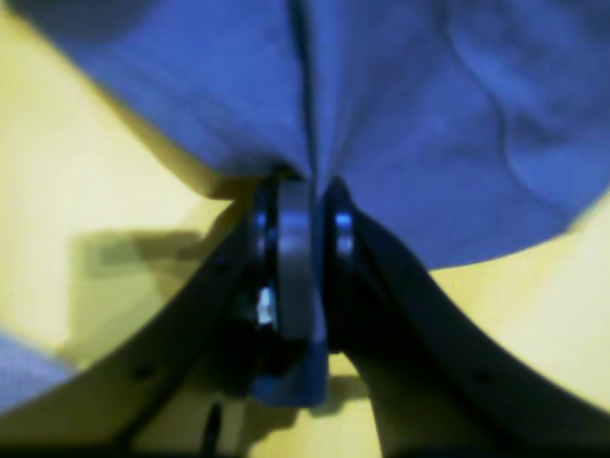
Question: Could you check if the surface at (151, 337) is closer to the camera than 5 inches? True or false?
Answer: True

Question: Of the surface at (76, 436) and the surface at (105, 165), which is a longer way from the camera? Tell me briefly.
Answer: the surface at (105, 165)

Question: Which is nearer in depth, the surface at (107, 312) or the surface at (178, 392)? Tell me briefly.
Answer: the surface at (178, 392)

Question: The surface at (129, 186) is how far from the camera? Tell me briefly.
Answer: Its depth is about 5.7 inches.

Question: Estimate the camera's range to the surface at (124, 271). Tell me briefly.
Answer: Approximately 6.0 inches.

